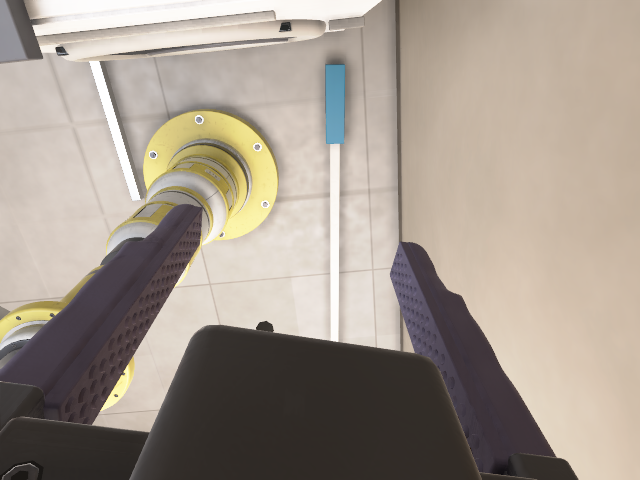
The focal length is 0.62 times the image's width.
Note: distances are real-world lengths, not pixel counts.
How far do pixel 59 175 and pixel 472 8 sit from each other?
1.290 meters

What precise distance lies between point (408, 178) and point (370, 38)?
412mm

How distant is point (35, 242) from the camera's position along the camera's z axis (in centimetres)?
140.4

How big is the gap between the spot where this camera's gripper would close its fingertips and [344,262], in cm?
128.9

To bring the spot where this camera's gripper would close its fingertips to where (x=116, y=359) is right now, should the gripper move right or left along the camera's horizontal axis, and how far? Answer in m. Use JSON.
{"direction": "left", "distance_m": 0.038}

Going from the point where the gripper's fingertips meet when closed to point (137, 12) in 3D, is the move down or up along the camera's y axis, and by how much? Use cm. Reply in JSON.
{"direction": "up", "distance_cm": 21.8}

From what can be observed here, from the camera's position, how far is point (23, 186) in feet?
4.328

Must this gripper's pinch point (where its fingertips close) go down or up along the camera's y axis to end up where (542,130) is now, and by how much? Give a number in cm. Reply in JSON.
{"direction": "up", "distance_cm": 11.8}

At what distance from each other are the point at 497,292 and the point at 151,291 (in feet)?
1.882

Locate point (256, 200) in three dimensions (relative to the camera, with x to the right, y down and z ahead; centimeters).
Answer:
(-20.5, -12.7, 130.0)

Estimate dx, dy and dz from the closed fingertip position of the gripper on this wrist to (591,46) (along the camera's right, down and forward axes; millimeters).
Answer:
(239, -166, 175)

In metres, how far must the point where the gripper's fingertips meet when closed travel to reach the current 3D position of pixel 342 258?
1.281

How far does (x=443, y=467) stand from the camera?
37mm

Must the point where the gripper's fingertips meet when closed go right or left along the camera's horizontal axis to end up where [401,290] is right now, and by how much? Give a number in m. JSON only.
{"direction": "right", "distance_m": 0.039}

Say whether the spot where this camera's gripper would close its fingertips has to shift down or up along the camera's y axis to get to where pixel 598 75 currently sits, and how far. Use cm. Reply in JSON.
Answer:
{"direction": "up", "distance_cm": 13.9}

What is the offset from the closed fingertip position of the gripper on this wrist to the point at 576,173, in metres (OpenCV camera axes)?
(0.250, -0.063, 0.211)

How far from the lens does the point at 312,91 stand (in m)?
1.206

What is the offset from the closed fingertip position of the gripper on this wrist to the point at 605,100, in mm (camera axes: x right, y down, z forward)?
(244, -116, 164)

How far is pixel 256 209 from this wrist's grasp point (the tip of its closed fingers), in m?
1.166

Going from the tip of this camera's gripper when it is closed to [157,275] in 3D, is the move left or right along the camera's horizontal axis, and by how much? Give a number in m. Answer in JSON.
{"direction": "left", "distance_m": 0.038}
